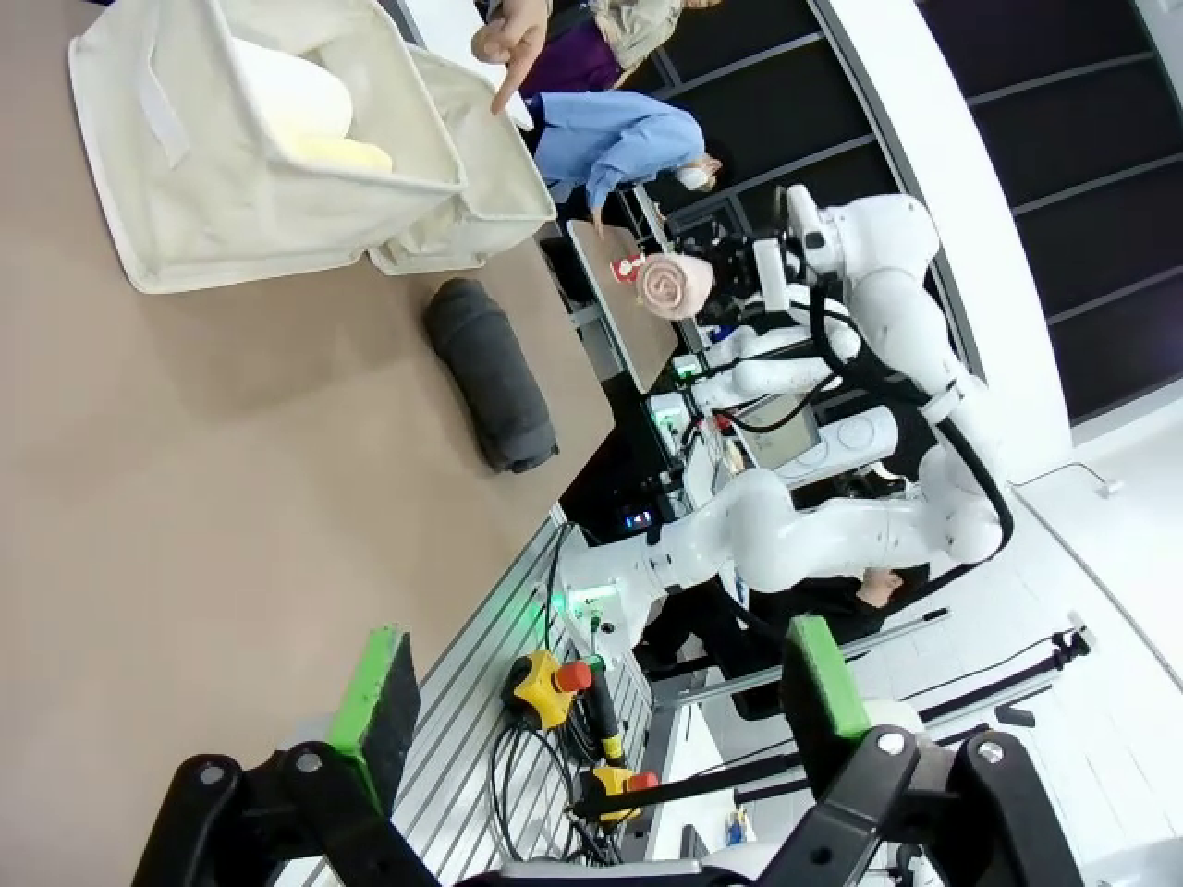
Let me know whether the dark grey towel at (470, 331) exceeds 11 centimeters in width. no
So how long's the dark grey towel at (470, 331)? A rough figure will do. Around 21 centimeters, longest side.
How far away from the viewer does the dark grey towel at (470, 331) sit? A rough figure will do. It's roughly 66 centimeters from the lens.
